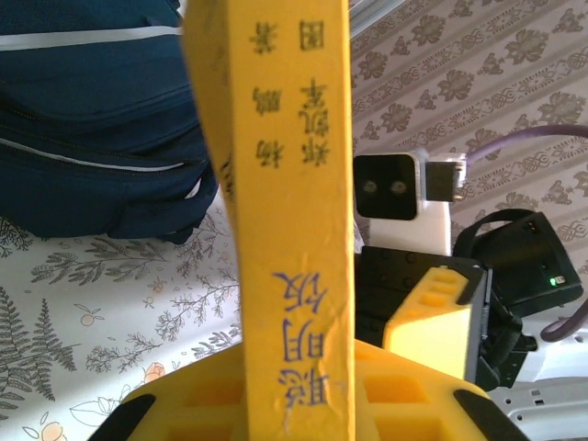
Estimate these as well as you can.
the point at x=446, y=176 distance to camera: 7.8 inches
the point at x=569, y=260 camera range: 9.2 inches
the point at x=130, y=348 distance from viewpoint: 10.2 inches
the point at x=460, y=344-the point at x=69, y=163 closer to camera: the point at x=460, y=344
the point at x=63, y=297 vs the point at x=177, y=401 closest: the point at x=177, y=401
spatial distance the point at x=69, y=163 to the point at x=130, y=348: 5.4 inches
